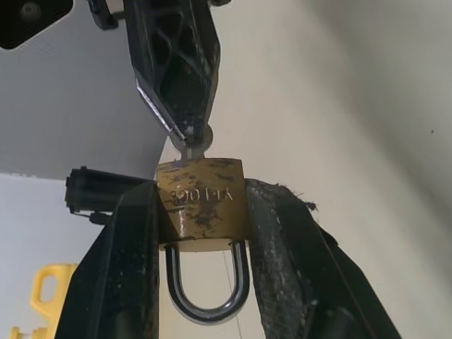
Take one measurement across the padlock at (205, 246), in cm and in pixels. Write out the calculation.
Real size ≈ 4.2 cm
Endpoints: (202, 159), (209, 323)
Size in pixels = sqrt((209 - 202)^2 + (323 - 159)^2) = 164 px
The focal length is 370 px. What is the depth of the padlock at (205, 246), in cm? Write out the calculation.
Distance = focal length * real size / size in pixels = 370 * 4.2 / 164 = 9.5 cm
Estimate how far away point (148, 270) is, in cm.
6.5
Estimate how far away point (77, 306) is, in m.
0.062
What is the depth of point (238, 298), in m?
0.090
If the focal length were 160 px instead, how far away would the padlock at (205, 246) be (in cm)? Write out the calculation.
Distance = focal length * real size / size in pixels = 160 * 4.2 / 164 = 4.1 cm
